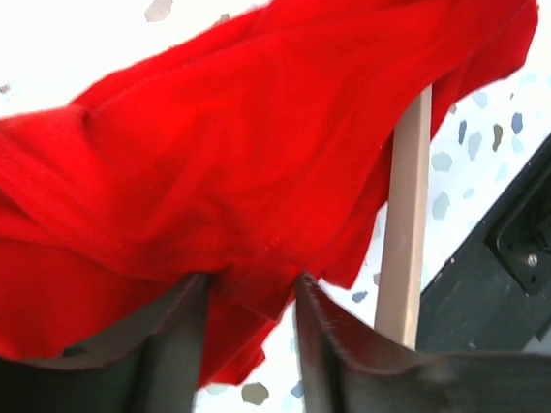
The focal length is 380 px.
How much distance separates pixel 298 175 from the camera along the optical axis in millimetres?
155

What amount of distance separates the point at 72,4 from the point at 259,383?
0.23 metres

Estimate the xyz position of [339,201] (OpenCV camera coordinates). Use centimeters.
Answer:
(2.6, -0.2, 15.6)

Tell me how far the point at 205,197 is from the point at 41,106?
0.320 ft

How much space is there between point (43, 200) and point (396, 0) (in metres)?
0.17

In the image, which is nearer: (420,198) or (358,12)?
(420,198)

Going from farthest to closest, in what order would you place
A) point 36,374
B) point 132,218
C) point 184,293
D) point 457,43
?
point 457,43
point 132,218
point 184,293
point 36,374

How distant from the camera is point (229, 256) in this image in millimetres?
149

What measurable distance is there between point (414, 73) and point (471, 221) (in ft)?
0.53

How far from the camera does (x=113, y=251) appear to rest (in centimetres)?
13.3

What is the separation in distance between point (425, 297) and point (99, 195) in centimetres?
22.7

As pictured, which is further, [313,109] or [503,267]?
[503,267]

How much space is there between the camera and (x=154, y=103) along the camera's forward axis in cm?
15.0

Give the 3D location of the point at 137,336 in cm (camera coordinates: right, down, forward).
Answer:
(-3.0, 2.8, 8.0)

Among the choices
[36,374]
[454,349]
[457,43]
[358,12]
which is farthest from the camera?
[454,349]

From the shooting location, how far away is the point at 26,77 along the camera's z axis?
172 millimetres

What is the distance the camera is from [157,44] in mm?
190

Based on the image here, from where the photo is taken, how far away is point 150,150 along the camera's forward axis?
0.15 meters

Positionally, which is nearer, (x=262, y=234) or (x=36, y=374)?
(x=36, y=374)

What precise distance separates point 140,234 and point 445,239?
21.7 cm

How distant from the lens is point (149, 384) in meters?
0.07

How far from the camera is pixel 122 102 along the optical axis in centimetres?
14.8

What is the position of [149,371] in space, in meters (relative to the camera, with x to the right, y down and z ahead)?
(-0.024, 0.031, 0.070)
